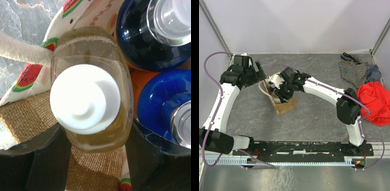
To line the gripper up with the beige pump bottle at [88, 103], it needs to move 0.004 m to the left.
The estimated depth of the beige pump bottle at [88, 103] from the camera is 0.075 m.
